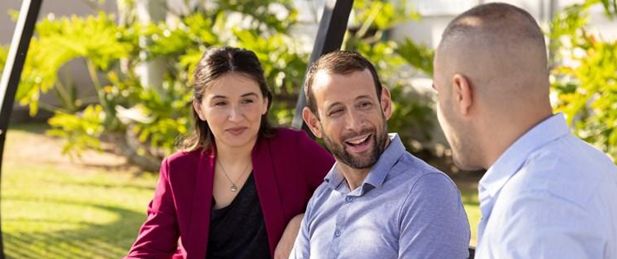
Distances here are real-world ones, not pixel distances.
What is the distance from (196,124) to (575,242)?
217 centimetres

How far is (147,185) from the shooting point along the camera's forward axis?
410 inches

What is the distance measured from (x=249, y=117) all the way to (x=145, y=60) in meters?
6.85

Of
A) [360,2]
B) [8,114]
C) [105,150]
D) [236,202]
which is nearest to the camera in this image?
[236,202]

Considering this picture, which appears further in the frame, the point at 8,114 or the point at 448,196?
the point at 8,114

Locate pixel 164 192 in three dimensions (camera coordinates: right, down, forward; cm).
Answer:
(-50, 22, 362)

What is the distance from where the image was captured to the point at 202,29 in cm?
956

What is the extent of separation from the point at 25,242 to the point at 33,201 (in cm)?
196

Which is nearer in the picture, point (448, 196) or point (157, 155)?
point (448, 196)

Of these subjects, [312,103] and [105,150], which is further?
[105,150]

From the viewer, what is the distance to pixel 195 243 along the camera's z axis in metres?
3.54

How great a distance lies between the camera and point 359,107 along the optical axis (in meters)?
2.96

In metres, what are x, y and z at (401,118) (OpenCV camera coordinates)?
(0.94, -0.11, 10.45)

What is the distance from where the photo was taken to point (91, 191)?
10032 mm

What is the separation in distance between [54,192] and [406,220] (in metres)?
7.82

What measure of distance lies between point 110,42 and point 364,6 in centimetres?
263

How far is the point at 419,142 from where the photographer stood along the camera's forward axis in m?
11.1

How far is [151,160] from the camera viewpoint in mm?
11176

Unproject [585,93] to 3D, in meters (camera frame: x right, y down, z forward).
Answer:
(1.86, -0.24, 6.99)

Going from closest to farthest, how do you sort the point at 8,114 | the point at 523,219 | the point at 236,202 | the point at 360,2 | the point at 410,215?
1. the point at 523,219
2. the point at 410,215
3. the point at 236,202
4. the point at 8,114
5. the point at 360,2

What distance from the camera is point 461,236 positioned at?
2.68m

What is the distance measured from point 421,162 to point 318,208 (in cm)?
38

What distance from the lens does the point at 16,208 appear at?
914 centimetres
